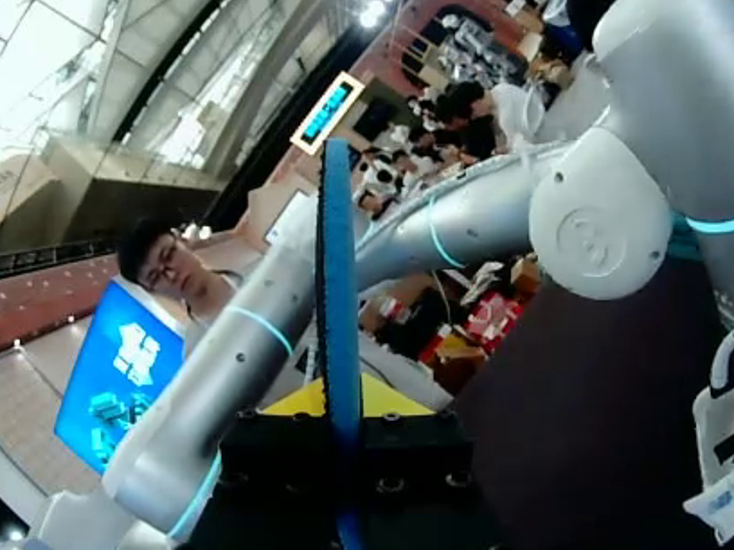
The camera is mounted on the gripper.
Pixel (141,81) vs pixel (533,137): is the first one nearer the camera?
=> No
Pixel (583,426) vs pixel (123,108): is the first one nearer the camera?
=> Yes
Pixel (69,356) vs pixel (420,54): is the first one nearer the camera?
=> Yes
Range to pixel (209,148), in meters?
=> I'd say 6.27 m.
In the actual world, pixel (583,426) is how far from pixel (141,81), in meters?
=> It's about 6.28 m.
